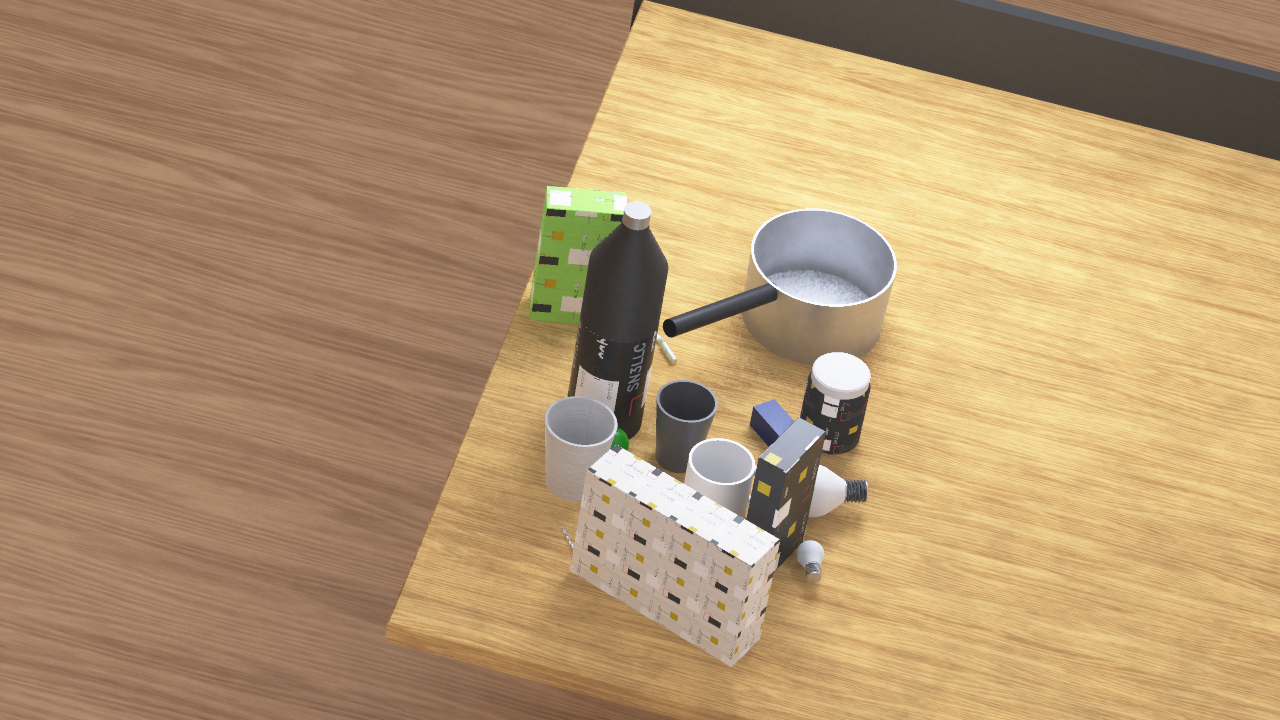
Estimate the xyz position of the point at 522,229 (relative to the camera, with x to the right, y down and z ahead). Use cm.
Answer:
(-17.2, -19.1, 682.7)

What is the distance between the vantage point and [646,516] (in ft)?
16.248

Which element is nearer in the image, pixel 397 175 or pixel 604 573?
pixel 604 573

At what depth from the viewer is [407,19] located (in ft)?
23.474

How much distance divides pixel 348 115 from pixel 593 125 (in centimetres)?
138.3

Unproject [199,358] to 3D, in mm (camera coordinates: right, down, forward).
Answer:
(-619, -2, 6536)

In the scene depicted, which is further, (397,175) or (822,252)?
(397,175)

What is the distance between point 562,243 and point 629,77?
1.595ft

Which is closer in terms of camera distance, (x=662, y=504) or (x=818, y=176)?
(x=662, y=504)

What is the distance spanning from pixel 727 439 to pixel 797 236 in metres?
0.392

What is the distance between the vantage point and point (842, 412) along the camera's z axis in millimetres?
5213

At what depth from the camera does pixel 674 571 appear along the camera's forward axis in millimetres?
4972

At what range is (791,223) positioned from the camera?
5.432m

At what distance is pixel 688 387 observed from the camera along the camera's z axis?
17.049ft

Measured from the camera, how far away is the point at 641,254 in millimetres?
5066

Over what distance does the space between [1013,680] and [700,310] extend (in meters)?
0.562

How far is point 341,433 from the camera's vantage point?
21.196 feet
